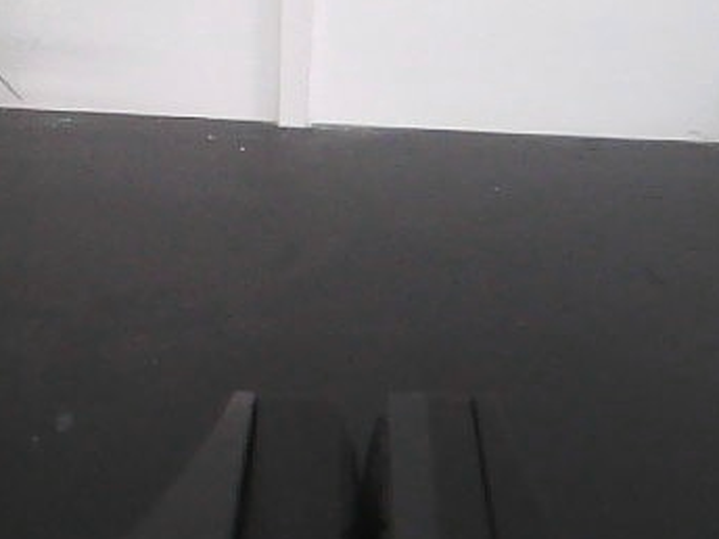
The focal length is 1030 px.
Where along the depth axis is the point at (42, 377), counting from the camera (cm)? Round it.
49 centimetres.

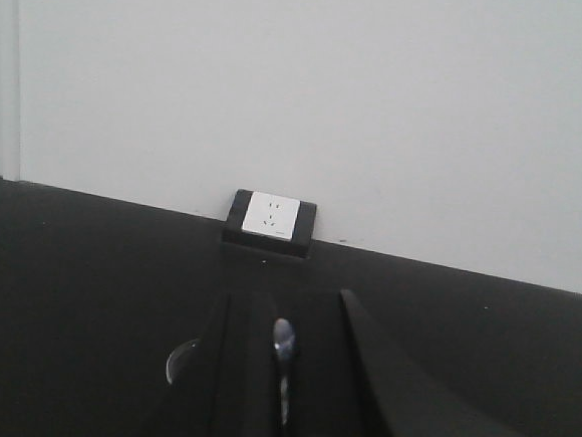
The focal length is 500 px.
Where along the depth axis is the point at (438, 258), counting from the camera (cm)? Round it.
89 centimetres.

